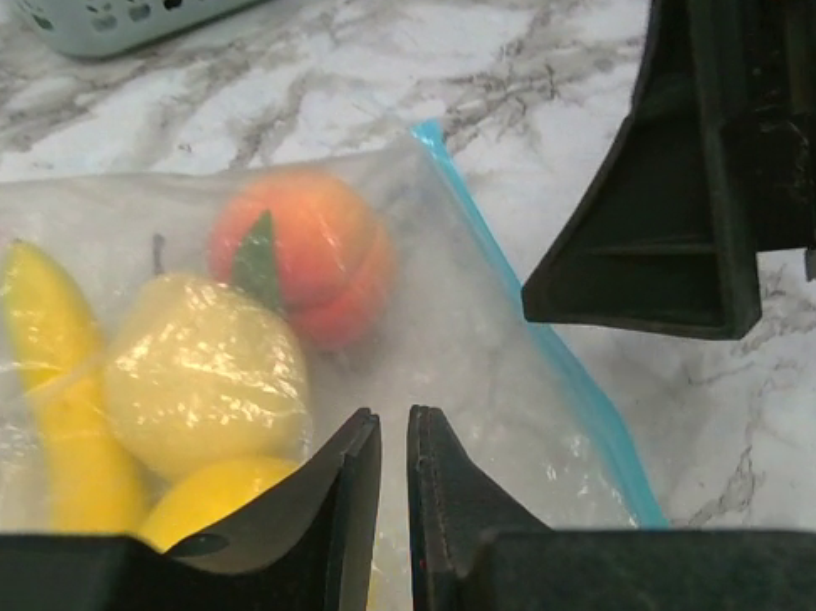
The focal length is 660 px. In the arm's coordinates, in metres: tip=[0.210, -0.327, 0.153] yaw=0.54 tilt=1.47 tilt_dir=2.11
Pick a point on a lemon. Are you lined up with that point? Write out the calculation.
Lemon: pixel (220, 489)
Going straight down, the gripper lands at: (383, 578)
Error right in the image ≈ -0.051 m
Error up in the image ≈ 0.005 m
Image right, in the arm's axes = (cos(yaw), sin(yaw)) = (cos(0.54), sin(0.54)) = (0.858, 0.514)
Image up, in the arm's axes = (-sin(yaw), cos(yaw)) = (-0.514, 0.858)
Move = error right * image right + error up * image up = -0.051 * (0.858, 0.514) + 0.005 * (-0.514, 0.858) = (-0.046, -0.022) m
Target = tip + move = (0.210, -0.327) + (-0.046, -0.022) = (0.164, -0.349) m
Length of the move = sqrt((-0.046)^2 + (-0.022)^2) = 0.051 m
Lined up (within 0.02 m)? 0.051 >= 0.02, so no
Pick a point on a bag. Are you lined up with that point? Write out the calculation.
Bag: pixel (172, 334)
Going straight down, the gripper lands at: (383, 578)
Error right in the image ≈ -0.073 m
Error up in the image ≈ 0.055 m
Image right, in the arm's axes = (cos(yaw), sin(yaw)) = (cos(0.54), sin(0.54)) = (0.858, 0.514)
Image up, in the arm's axes = (-sin(yaw), cos(yaw)) = (-0.514, 0.858)
Move = error right * image right + error up * image up = -0.073 * (0.858, 0.514) + 0.055 * (-0.514, 0.858) = (-0.091, 0.010) m
Target = tip + move = (0.210, -0.327) + (-0.091, 0.010) = (0.119, -0.317) m
Length of the move = sqrt((-0.091)^2 + 0.010^2) = 0.092 m
Lined up (within 0.02 m)? 0.092 >= 0.02, so no
